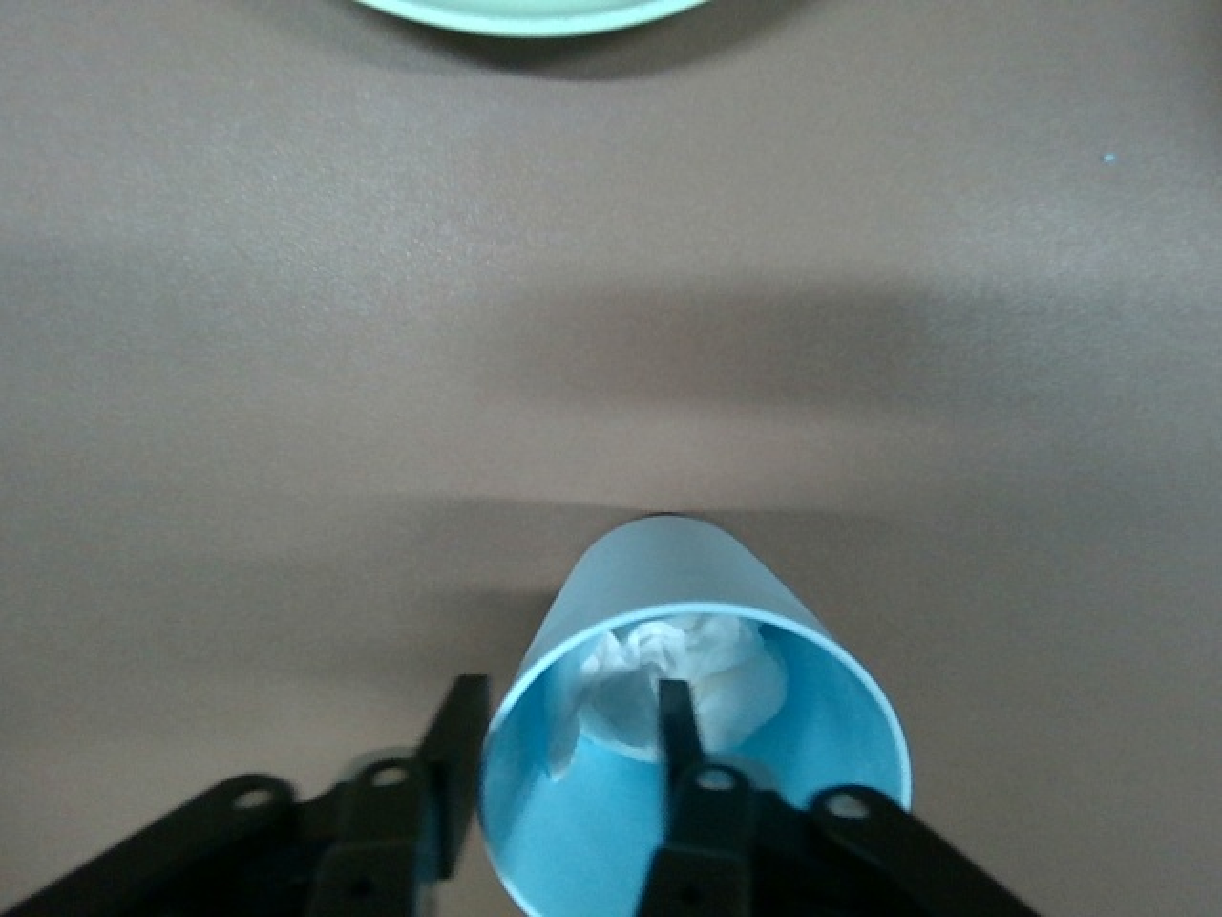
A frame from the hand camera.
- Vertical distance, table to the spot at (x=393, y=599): 0.0 centimetres
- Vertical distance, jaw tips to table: 5.1 centimetres
